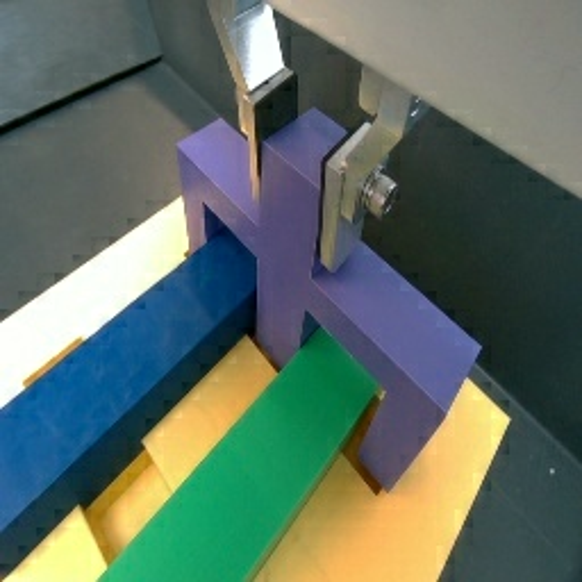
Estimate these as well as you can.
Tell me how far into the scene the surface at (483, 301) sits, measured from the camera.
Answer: 26.0 centimeters.
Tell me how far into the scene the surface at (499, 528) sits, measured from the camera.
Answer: 22.0 centimeters.
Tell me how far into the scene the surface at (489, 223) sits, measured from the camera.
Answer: 24.5 centimeters.
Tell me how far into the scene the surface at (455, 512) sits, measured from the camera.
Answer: 17.1 centimeters.
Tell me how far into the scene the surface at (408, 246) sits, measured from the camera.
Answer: 29.0 centimeters.
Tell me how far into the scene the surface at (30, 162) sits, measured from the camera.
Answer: 33.9 centimeters.
